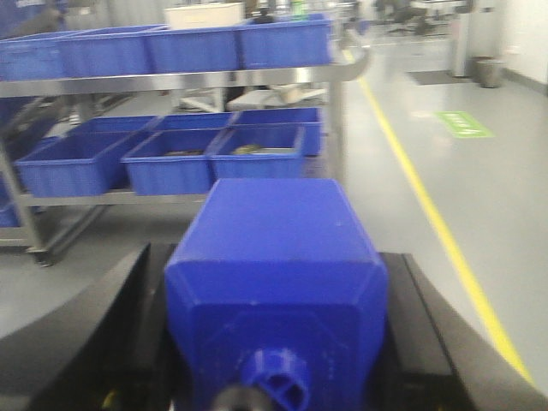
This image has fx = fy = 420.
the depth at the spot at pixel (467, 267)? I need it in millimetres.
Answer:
1862 mm
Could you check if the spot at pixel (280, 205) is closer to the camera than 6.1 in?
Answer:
Yep
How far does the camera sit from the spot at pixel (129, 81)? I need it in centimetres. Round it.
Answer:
146 cm
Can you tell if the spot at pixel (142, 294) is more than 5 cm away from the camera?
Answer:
Yep
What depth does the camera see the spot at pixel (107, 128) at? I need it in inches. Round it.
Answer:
84 in
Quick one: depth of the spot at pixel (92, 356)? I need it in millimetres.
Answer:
71 mm
